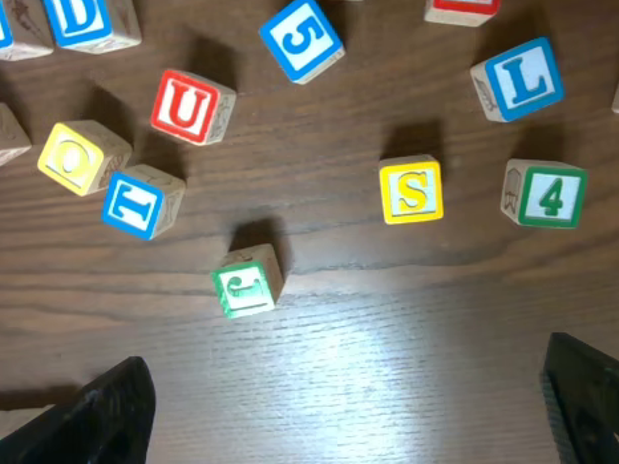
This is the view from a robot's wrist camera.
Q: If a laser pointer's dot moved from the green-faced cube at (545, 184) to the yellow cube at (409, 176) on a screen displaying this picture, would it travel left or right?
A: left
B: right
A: A
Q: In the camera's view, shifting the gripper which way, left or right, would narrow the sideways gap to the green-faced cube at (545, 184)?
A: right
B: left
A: A
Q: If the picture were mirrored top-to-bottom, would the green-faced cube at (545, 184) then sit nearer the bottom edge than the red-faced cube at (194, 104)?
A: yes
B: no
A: B
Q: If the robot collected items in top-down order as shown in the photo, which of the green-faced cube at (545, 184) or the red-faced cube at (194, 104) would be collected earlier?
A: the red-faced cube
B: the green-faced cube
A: A
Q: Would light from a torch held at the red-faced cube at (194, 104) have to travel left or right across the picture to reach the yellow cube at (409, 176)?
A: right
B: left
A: A
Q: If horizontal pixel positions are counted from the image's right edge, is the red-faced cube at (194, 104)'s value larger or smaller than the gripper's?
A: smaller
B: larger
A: B
